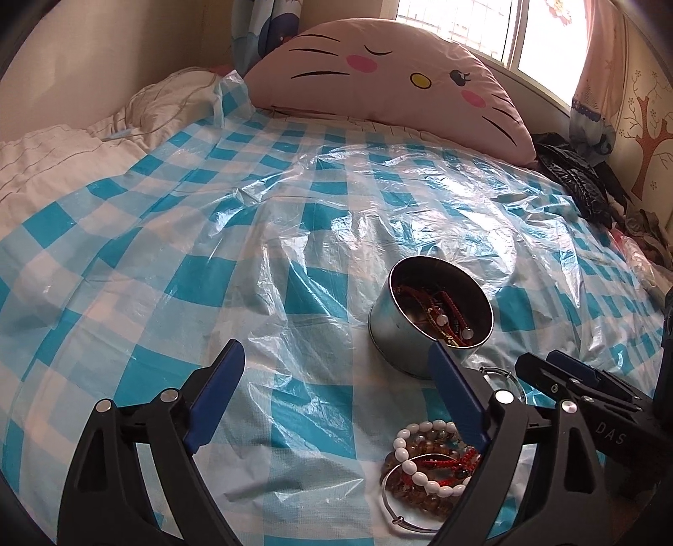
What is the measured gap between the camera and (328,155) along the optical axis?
516 mm

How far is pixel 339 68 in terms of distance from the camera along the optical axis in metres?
0.615

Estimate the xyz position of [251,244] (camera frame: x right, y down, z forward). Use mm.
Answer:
(-83, -30, 250)

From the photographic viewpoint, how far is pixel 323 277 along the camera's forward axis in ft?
0.774

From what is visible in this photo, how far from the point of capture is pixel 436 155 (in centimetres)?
62.5

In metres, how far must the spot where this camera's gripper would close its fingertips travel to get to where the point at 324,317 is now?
0.073

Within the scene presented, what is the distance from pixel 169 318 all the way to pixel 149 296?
2.9 centimetres

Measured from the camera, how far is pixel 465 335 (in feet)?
0.641

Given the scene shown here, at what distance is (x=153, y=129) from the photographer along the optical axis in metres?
0.392

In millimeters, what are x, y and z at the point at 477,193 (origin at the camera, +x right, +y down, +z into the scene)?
(289, -162, 450)

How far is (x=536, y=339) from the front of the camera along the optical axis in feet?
0.722

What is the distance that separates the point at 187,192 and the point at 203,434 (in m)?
0.331

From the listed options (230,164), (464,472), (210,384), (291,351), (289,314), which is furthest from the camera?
(230,164)

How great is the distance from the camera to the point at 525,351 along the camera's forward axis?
0.689ft

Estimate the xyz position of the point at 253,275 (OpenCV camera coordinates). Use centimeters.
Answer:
(-7.1, 0.1, 22.2)

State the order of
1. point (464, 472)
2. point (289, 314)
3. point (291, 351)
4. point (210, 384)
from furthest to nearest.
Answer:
point (289, 314)
point (291, 351)
point (464, 472)
point (210, 384)

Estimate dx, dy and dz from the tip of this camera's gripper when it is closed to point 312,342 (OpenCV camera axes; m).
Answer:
(-0.016, 0.017, 0.057)

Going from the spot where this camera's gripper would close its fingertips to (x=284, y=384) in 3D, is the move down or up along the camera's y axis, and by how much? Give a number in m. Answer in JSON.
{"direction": "down", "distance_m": 0.037}

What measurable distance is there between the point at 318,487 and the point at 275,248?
20.3cm

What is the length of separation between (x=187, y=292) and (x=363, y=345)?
0.154m

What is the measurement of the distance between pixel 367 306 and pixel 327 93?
0.738 metres

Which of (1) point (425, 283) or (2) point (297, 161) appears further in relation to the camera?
(2) point (297, 161)

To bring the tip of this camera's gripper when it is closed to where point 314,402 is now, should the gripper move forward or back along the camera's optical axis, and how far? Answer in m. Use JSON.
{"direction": "forward", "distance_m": 0.024}

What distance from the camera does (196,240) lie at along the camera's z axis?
0.799 feet

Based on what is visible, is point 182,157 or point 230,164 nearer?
point 182,157

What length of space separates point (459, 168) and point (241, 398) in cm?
70.0

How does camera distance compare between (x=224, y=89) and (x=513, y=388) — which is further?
(x=224, y=89)
